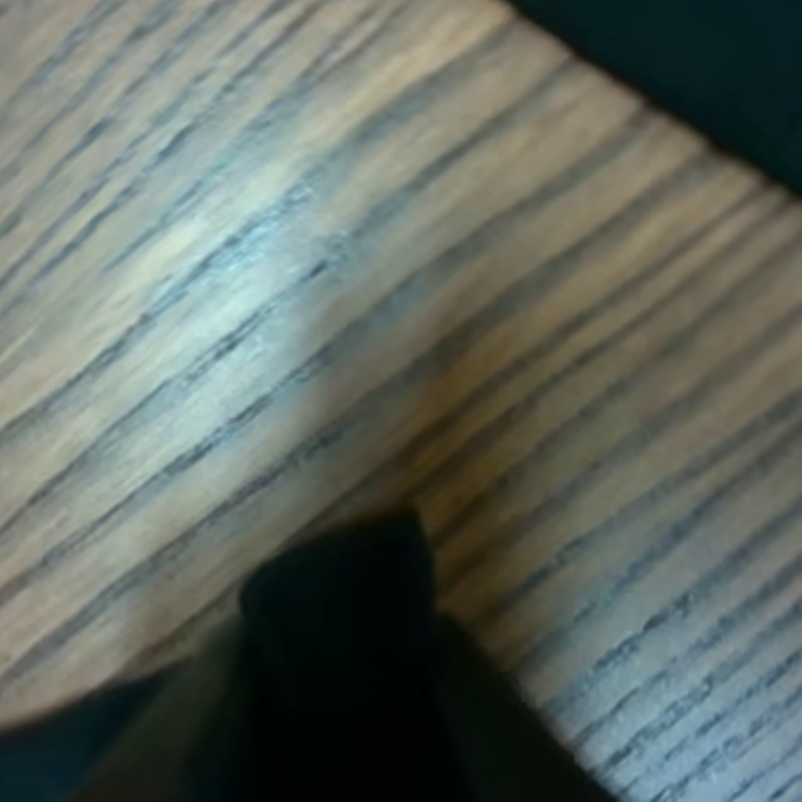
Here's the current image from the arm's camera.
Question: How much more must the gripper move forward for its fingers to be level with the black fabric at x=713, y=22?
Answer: 1.0 inches

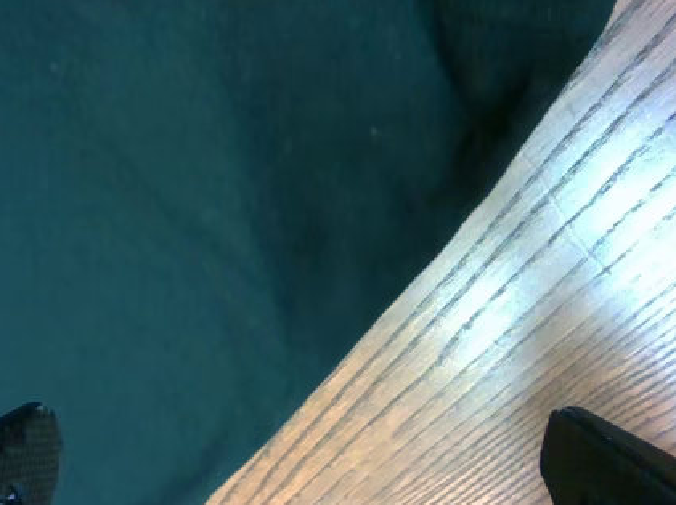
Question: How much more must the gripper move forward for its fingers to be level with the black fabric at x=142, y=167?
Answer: 4.1 inches

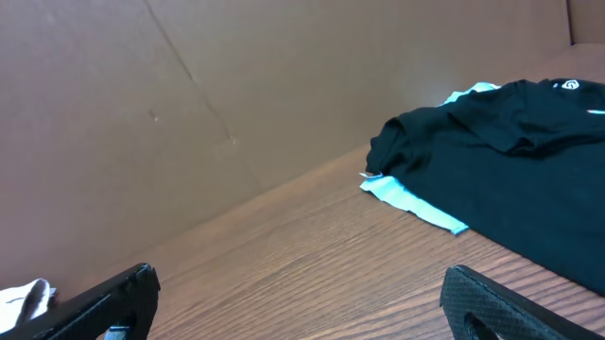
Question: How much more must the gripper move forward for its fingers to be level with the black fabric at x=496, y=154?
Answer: 10.6 inches

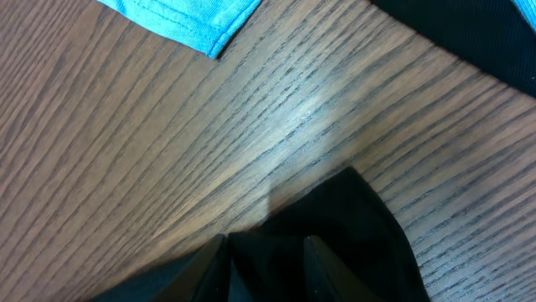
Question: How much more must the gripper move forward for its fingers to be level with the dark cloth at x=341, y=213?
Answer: 1.2 inches

